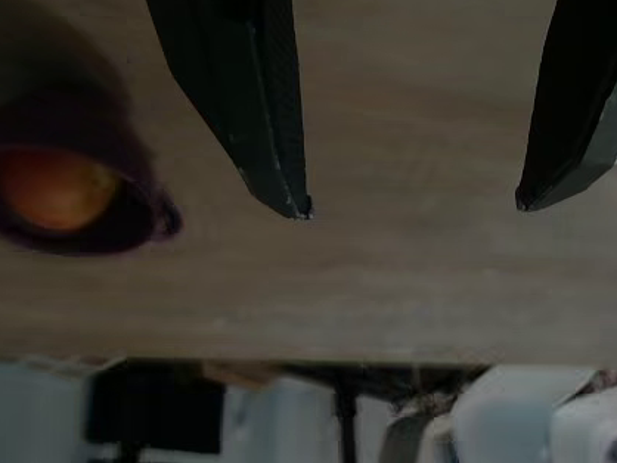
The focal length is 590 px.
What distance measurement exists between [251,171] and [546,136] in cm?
4.7

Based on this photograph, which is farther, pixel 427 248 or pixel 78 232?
pixel 427 248

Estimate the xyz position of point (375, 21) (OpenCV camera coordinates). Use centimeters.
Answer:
(3.3, -10.0, 29.1)

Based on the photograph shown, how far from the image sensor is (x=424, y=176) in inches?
15.37

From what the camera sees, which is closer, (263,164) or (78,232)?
(263,164)

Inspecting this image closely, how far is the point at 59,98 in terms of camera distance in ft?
0.945

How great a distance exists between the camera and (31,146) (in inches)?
10.13

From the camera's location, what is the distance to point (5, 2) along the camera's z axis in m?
0.281

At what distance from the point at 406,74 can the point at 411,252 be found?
7.49 inches

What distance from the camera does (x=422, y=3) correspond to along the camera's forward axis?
0.283 m

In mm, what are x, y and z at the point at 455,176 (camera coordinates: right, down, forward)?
(98, -37, 391)

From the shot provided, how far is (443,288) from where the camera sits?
53.1 centimetres

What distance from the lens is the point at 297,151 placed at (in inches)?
3.89

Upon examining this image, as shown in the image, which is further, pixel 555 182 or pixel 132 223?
pixel 132 223

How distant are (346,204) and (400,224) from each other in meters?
0.051

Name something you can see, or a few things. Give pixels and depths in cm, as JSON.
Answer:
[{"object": "mug", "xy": [58, 190], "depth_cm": 29.4}]

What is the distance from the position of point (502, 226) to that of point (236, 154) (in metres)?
0.392

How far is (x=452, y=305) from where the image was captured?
563 millimetres
